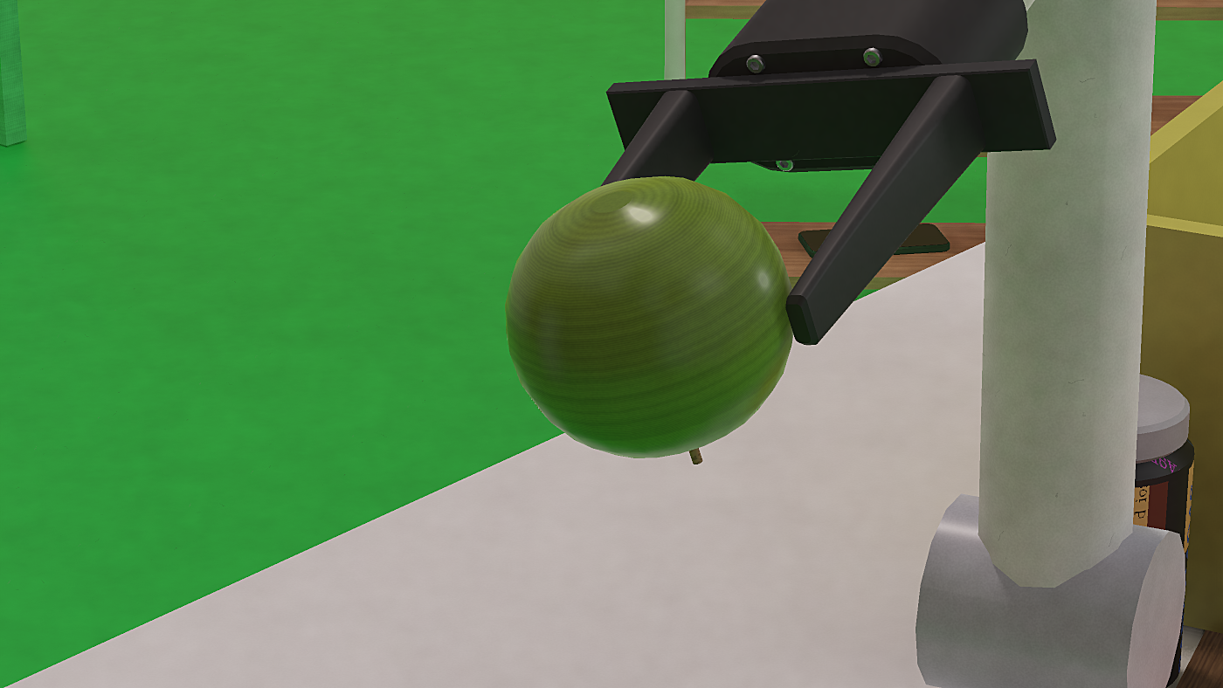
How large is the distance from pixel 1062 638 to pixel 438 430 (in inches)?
86.40

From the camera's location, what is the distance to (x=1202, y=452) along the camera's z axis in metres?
1.304

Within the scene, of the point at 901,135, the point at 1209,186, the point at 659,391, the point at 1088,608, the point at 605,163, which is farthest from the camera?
the point at 605,163

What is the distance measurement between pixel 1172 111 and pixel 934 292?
5.328ft

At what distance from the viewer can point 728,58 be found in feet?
2.799

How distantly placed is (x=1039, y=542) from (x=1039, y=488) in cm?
2.0

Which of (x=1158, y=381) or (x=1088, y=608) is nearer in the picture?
(x=1088, y=608)

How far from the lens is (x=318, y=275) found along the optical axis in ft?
12.103

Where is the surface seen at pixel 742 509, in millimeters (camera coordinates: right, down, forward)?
(59, 74, 1452)

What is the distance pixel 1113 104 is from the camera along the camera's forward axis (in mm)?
1024

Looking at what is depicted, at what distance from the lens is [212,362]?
3.434m

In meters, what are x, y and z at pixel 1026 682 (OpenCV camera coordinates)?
(0.141, 0.115, 1.100)

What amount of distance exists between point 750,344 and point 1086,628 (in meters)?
0.377

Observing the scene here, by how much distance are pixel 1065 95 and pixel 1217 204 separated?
45.2 cm

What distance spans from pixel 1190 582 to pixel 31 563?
71.27 inches

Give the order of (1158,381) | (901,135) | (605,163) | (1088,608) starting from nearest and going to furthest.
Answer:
(901,135) < (1088,608) < (1158,381) < (605,163)

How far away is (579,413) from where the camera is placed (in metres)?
0.746

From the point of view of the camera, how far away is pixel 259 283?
3.665 metres

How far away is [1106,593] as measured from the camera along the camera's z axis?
1083mm

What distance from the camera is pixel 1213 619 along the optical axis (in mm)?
1326

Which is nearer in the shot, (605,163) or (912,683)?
(912,683)

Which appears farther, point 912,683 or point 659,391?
point 912,683

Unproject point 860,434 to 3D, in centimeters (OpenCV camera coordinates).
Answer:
(11.8, 4.3, 153.3)
